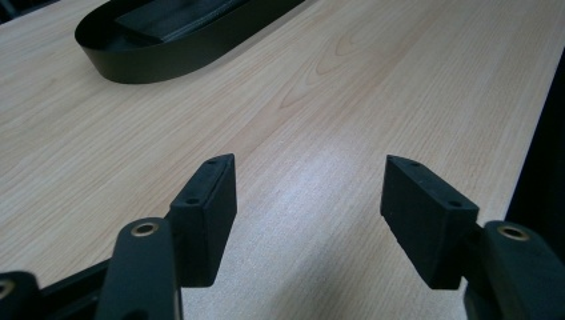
1. The spot at pixel (412, 120) and the spot at pixel (320, 78): which of them is farther from the lens?
the spot at pixel (320, 78)
2. From the camera, how far is the tabletop at (372, 86)?
8.1 inches
3. How far back from the spot at pixel (373, 268) is the spot at pixel (425, 76) along the optical axis?
3.1 inches
4. What's the depth to the spot at pixel (1, 226)?
6.5 inches
